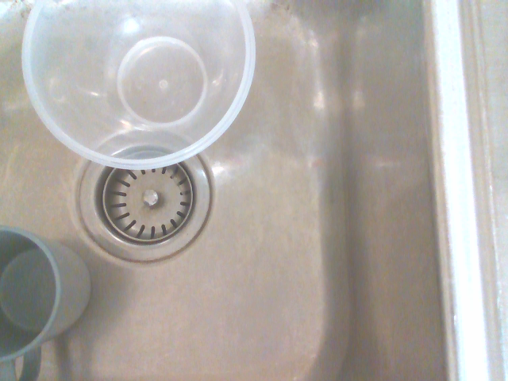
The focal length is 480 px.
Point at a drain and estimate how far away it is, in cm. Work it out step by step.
Pixel: (147, 202)
Opposite edges: (104, 208), (192, 201)
Size in pixels = √((192 − 104)² + (208 − 201)²) = 88 px
Physical size ≈ 7.5 cm
Distance from the camera = focal length × physical size ÷ size in pixels = 480 × 7.5 ÷ 88 = 40.9 cm
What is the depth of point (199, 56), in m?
0.408
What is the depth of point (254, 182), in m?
0.401
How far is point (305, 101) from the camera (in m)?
0.405
